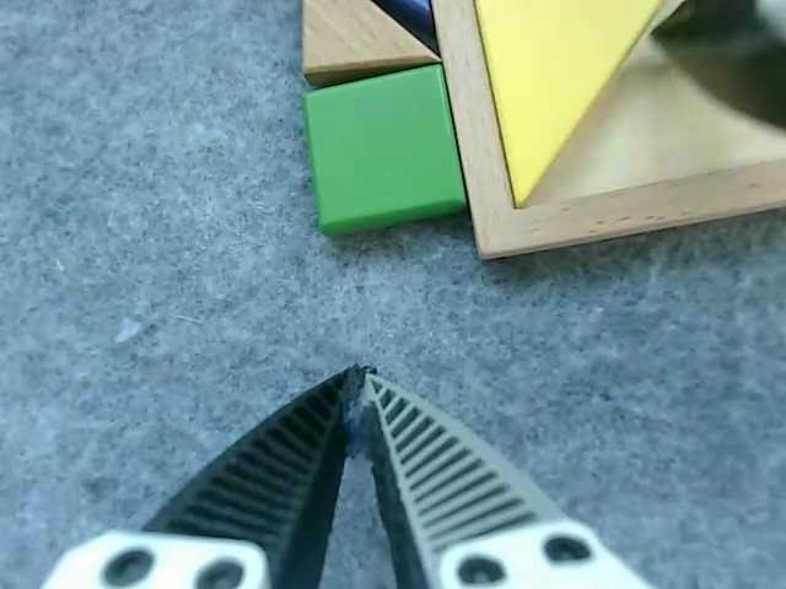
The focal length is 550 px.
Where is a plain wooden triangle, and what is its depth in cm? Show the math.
Position in the image: (356, 34)
Edge pixels: (302, 42), (420, 42)
Apparent span = 420 - 302 = 118 px
Actual span ≈ 2.8 cm
Depth = focal length · actual span / apparent span = 550 · 2.8 / 118 = 13.1 cm
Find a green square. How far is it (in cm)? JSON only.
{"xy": [385, 150], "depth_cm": 12.9}
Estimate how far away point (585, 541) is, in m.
0.074
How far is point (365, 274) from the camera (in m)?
0.136
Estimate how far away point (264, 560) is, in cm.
7.2
